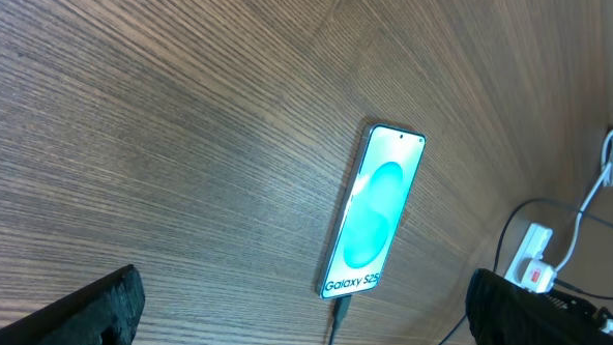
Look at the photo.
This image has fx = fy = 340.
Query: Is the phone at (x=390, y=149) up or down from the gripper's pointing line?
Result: down
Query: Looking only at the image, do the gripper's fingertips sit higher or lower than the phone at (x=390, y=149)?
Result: Lower
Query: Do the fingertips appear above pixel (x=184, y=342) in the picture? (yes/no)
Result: Yes
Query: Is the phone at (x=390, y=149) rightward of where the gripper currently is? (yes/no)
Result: Yes
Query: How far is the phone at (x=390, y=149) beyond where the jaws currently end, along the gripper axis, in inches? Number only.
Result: 6.5
